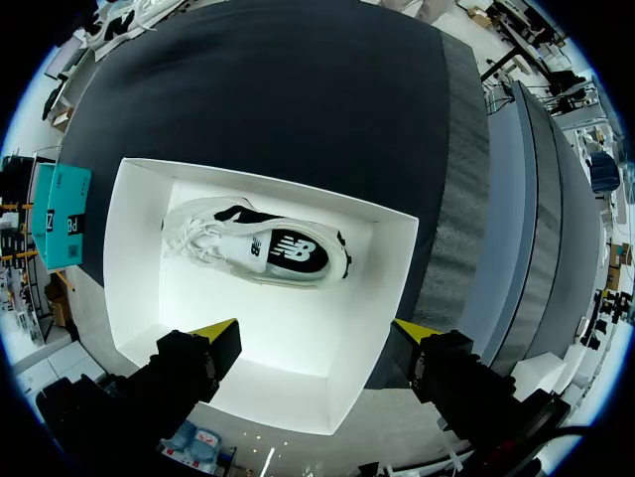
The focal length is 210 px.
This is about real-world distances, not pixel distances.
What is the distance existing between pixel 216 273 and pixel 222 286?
24 mm

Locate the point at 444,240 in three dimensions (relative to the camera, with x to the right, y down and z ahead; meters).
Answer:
(0.229, -0.005, 0.326)

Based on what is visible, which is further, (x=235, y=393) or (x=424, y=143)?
(x=424, y=143)

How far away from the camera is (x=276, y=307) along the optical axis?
32.8 centimetres

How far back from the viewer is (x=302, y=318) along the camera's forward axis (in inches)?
12.96

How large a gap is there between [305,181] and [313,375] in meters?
0.343

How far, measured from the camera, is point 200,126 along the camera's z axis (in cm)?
30.9

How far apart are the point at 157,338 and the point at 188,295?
11.8 centimetres

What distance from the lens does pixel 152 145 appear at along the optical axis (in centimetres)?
31.0

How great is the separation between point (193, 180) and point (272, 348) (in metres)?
0.319

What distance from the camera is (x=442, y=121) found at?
30.9 centimetres

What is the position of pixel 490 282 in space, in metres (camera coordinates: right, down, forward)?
(0.388, 0.087, 0.340)

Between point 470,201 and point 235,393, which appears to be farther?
point 470,201

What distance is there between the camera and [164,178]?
0.928 feet

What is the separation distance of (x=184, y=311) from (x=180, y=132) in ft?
1.150

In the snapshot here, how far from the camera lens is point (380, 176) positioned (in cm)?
31.7

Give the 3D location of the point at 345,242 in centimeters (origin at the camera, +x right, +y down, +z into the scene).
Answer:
(4.6, -0.1, 32.2)

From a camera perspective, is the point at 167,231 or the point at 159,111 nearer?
the point at 167,231

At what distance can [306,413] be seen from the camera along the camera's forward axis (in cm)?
24.1

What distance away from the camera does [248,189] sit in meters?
0.281

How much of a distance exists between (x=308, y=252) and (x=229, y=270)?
0.106 meters
